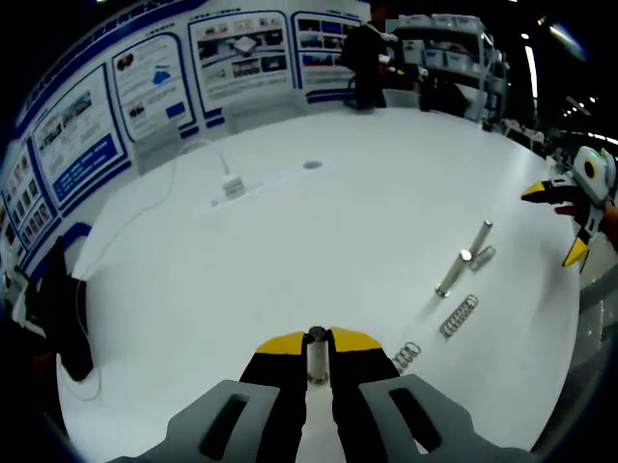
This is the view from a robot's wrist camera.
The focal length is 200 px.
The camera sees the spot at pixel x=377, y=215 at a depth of 27.5 cm.
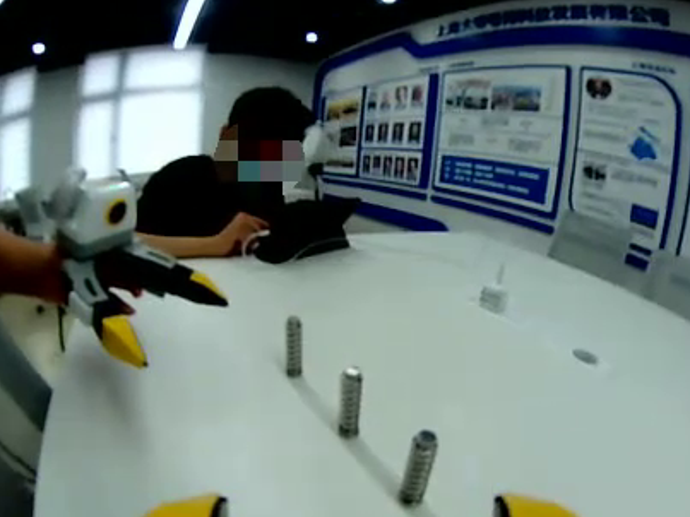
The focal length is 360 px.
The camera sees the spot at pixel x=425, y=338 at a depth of 41.5 cm.
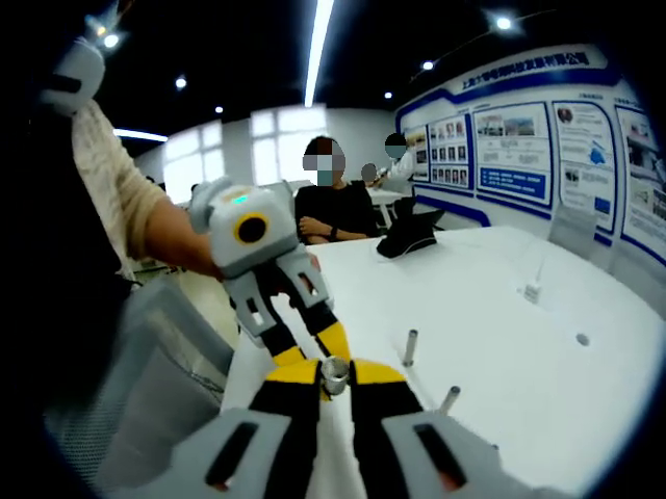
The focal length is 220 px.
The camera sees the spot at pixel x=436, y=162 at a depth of 302.8 cm.
